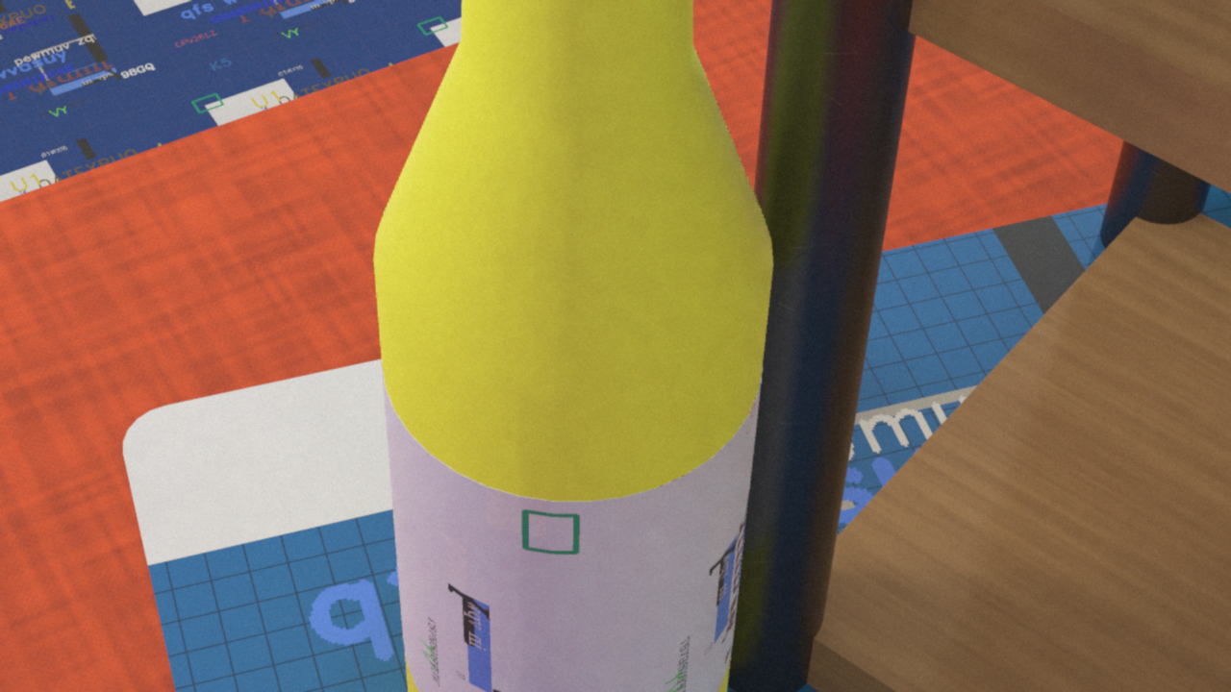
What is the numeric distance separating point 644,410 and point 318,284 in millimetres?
214

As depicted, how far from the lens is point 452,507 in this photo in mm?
346

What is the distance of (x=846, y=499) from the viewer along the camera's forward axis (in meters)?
0.484

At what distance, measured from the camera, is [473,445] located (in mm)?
332

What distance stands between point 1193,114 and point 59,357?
0.290 metres

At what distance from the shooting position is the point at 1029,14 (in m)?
0.310

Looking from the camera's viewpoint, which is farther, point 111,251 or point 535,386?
point 111,251

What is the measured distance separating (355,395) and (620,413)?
0.188 m

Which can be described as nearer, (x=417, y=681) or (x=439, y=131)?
(x=439, y=131)

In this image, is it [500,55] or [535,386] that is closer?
[500,55]

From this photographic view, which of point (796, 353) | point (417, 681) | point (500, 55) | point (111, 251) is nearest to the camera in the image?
point (500, 55)

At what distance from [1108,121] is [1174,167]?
20.4 cm

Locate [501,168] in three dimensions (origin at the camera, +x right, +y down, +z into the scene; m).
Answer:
(-0.015, -0.024, 0.305)

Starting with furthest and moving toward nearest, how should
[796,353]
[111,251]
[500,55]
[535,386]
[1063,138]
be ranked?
[1063,138], [111,251], [796,353], [535,386], [500,55]

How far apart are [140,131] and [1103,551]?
4.313ft

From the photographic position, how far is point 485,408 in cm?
32.4

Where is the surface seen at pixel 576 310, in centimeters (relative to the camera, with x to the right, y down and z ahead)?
(-0.5, -0.5, 31.2)

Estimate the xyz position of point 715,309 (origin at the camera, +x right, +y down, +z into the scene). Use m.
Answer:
(0.014, -0.005, 0.322)

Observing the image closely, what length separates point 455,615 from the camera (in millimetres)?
368

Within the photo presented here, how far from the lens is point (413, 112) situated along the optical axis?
1.850 ft

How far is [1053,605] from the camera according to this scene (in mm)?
447

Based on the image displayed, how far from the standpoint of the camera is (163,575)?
18.35 inches

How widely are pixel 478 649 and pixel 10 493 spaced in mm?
153
